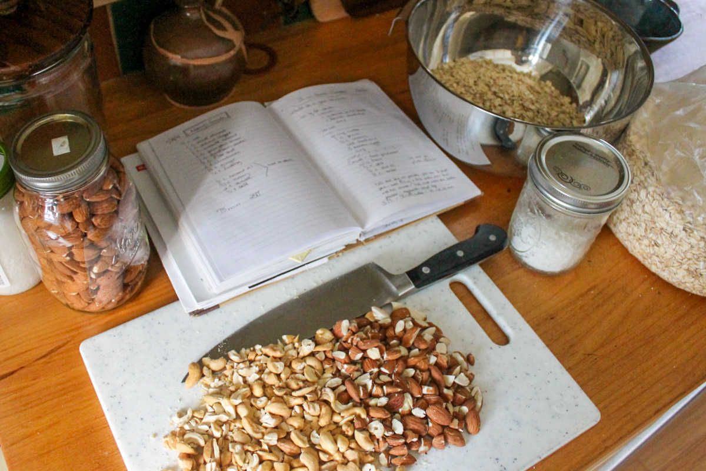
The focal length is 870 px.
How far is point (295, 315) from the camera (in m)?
0.759
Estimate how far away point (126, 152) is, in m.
0.867
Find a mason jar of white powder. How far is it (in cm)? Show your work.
Position in the image: (566, 201)
Edge pixels: (529, 266), (599, 140)
Apparent size = sqrt((599 - 529)^2 + (266 - 140)^2) = 144 px
Real size ≈ 12.7 cm
Distance = focal length * real size / apparent size = 870 * 12.7 / 144 = 76.7 cm
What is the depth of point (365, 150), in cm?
86.7
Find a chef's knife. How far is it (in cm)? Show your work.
Position in the image: (359, 294)
Edge pixels: (198, 361), (505, 236)
Apparent size = sqrt((505 - 198)^2 + (361 - 236)^2) = 331 px
Real size ≈ 29.5 cm
Distance = focal length * real size / apparent size = 870 * 29.5 / 331 = 77.5 cm
